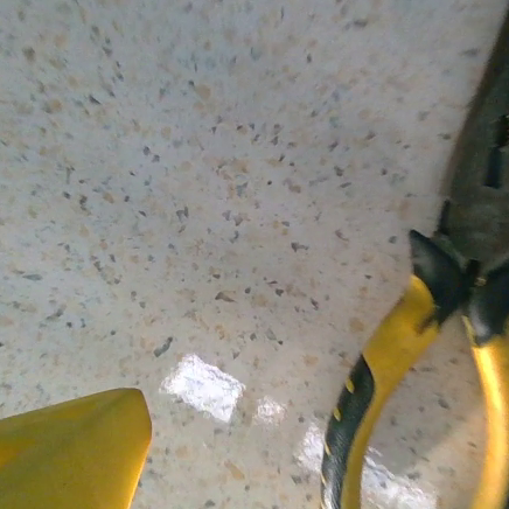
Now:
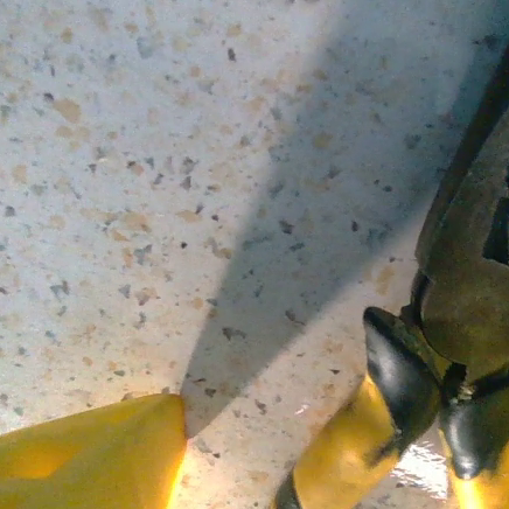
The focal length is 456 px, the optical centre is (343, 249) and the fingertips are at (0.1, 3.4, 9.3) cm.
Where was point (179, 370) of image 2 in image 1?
[258, 274]
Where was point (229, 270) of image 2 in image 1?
[299, 200]
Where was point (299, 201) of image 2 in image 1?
[347, 154]
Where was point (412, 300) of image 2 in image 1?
[439, 218]
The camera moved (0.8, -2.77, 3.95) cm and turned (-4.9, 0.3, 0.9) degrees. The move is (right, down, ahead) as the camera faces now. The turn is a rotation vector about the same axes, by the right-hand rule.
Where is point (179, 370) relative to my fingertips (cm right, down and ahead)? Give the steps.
In image 1: (258, 274)
Lens distortion: small
Without the rotation = (258, 274) rotated by (4.9, -0.3, -0.9) degrees = (256, 236)
Shift in y = 236 - 370 = -134 px
Pixels from centre = 236 - 249 = -13 px
Depth = (focal length × move down - pixels from centre × move ahead) / shift = (456 × (-2.77) - (-13) × 3.95) / (-134) = (-1263.12 - (-51.35)) / (-134) = -1211.77 / (-134) = 9.0 cm
Right of the camera = (x - centre x) × depth / focal length = (179 - 343) × 9.0 / 456 = -3.2 cm
Down from the camera = (y - centre y) × depth / focal length = (370 - 249) × 9.0 / 456 = 2.4 cm
From the fingertips = (right, down, depth) - fingertips = (-3.2, 2.4, 9.0) - (0.1, 3.4, 9.3) = (-3.3, -1.0, -0.3) cm
Between the fingers? maybe
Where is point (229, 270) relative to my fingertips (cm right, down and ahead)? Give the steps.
In image 1: (299, 200)
Lens distortion: small
Without the rotation = (299, 200) rotated by (4.9, -0.3, -0.9) degrees = (295, 161)
Shift in y = 161 - 270 = -109 px
Pixels from centre = 161 - 249 = -88 px
Depth = (focal length × move down - pixels from centre × move ahead) / shift = (456 × (-2.77) - (-88) × 3.95) / (-109) = (-1263.12 - (-347.6)) / (-109) = -915.52 / (-109) = 8.4 cm
Right of the camera = (x - centre x) × depth / focal length = (229 - 343) × 8.4 / 456 = -2.1 cm
Down from the camera = (y - centre y) × depth / focal length = (270 - 249) × 8.4 / 456 = 0.4 cm
From the fingertips = (right, down, depth) - fingertips = (-2.1, 0.4, 8.4) - (0.1, 3.4, 9.3) = (-2.2, -3.0, -0.9) cm
Between the fingers? no
